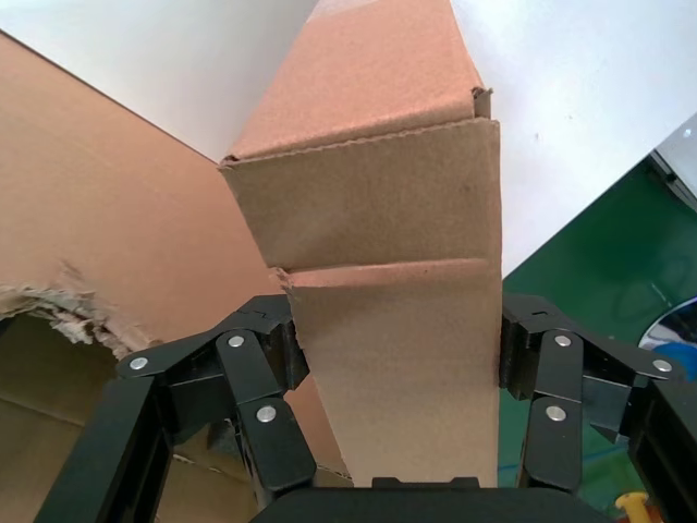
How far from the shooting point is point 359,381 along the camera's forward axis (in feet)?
0.475

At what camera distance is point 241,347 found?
0.389 ft

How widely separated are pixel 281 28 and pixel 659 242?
3.819 ft

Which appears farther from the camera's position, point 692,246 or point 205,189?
point 692,246

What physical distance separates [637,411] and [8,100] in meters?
0.343

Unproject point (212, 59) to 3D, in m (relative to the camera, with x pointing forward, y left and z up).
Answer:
(0.333, 0.093, 0.140)

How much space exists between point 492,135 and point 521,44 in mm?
277

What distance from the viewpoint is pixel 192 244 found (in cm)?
29.3

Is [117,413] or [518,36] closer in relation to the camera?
[117,413]

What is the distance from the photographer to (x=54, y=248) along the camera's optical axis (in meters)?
0.228

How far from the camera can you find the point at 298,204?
4.42 inches

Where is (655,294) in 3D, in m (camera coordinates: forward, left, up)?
(1.247, -0.841, -0.091)

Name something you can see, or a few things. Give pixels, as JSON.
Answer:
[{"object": "small box", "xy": [379, 196]}]

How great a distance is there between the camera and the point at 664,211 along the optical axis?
107.8 centimetres

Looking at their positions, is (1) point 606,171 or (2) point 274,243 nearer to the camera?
(2) point 274,243

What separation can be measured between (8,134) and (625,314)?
1.421 metres

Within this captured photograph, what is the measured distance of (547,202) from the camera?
1.273ft

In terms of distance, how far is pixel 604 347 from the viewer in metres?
0.117
